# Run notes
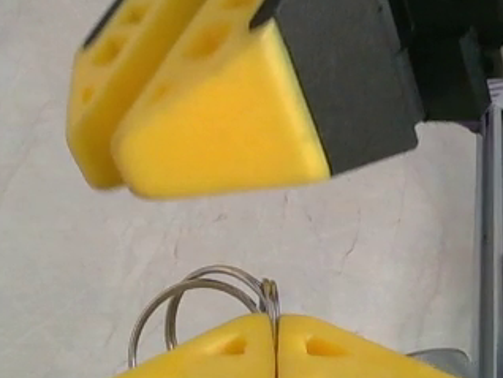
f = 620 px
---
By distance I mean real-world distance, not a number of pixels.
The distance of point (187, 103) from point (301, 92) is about 0.02 m.
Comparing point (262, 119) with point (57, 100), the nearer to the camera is point (262, 119).
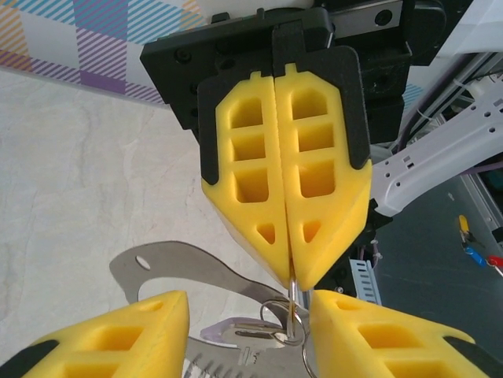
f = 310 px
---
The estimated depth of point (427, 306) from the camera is 0.53 m.
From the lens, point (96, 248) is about 0.41 m away.
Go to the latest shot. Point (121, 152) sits 0.51 m from the camera.
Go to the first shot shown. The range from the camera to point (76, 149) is 0.13 m.
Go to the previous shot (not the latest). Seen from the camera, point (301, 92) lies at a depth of 0.11 m.
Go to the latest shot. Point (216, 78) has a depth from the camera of 0.10 m.
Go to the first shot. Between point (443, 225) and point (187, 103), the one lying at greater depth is point (443, 225).
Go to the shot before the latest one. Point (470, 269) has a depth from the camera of 0.55 m.
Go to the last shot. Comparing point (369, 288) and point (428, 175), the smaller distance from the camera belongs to point (428, 175).
